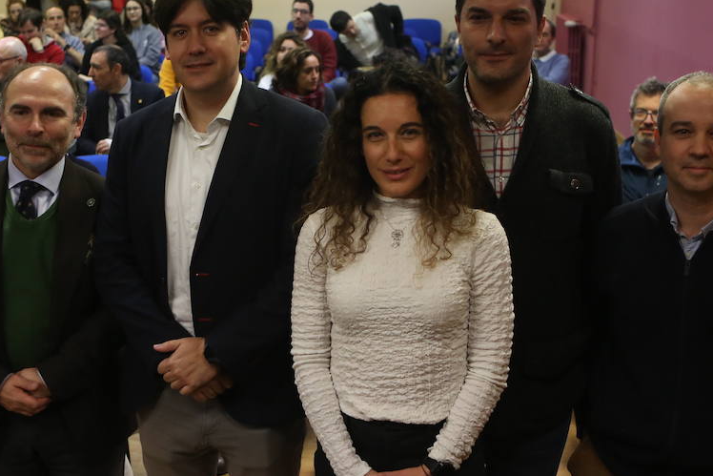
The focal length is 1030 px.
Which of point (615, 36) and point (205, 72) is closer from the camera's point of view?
point (205, 72)

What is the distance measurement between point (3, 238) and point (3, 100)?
0.30 metres

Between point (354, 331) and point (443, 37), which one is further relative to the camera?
point (443, 37)

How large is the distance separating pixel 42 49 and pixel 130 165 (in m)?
5.47

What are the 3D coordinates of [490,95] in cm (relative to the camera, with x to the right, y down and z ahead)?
(26, -28, 205)

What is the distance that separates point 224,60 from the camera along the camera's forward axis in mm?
2065

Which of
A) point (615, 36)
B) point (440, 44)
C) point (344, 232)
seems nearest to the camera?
point (344, 232)

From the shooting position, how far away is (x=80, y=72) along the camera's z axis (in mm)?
7360

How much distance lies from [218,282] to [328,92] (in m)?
3.74

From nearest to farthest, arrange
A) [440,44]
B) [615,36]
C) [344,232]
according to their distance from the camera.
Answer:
1. [344,232]
2. [615,36]
3. [440,44]

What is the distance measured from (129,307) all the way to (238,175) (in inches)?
13.8

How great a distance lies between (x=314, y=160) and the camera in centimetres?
211

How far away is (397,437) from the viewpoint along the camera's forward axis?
1.84 m

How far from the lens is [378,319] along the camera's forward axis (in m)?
1.81

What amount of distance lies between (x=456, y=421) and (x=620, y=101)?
24.4 feet

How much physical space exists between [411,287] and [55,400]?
0.86 meters

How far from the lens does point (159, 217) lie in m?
2.11

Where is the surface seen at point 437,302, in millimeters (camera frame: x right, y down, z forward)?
(140, 112, 1797)

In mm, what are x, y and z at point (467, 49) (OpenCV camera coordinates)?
(217, -372, 2034)

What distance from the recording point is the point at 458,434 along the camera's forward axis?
71.9 inches

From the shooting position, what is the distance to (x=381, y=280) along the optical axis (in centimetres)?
180

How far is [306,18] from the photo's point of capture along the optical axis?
894 centimetres
